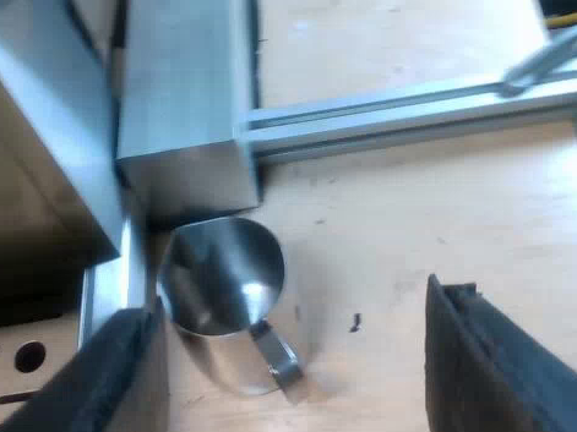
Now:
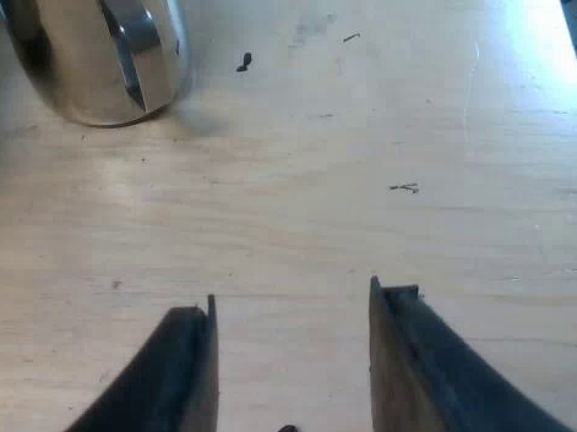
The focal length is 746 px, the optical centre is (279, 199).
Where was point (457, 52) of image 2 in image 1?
[529, 301]
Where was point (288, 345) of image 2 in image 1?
out of view
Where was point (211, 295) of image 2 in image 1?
out of view
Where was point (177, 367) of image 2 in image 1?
on the gripper
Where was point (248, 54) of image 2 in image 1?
[357, 315]
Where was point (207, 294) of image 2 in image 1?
out of view
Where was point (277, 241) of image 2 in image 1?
out of view
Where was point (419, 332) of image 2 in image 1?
on the gripper
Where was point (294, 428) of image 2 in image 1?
out of view
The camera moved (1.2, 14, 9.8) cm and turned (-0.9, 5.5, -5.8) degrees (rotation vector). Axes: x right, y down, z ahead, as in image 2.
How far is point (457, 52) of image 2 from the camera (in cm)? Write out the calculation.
Same point in image 1: (529, 301)
Lens distortion: small
With the camera's turn undone = (529, 301) rotated by (0.9, -5.5, 5.8) degrees = (441, 307)
Shift in y = 307 - 52 = 255 px
Pixels from centre = 307 - 199 = 108 px
Depth = (focal length * move down - pixels from centre * move ahead) / shift = (746 * 14 - 108 * 9.8) / 255 = (10444 - 1058.4) / 255 = 9385.6 / 255 = 36.8 cm
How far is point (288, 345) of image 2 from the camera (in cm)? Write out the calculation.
Same point in image 1: out of view, so can't triangulate
Depth by eye ~ 29.1 cm
